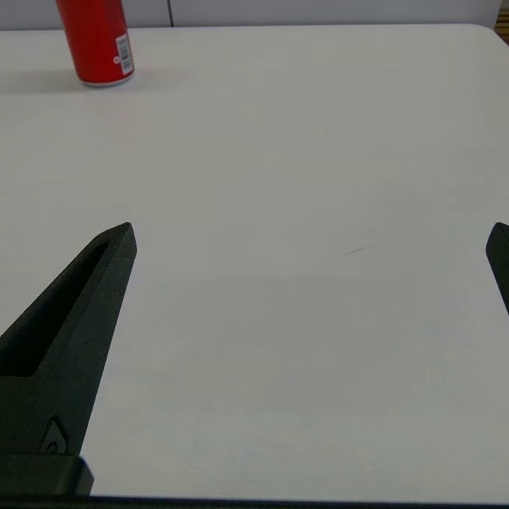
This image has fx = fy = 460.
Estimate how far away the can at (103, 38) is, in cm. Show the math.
Real span ≈ 5.9 cm
Opposite edges: (68, 46), (128, 34)
Span in pixels = √((128 − 68)² + (46 − 34)²) = 61 px
Distance = focal length × real span ÷ span in pixels = 460 × 5.9 ÷ 61 = 44.5 cm
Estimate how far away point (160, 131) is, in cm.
41.6
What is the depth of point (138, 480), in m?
0.210
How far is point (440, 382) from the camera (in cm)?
24.4
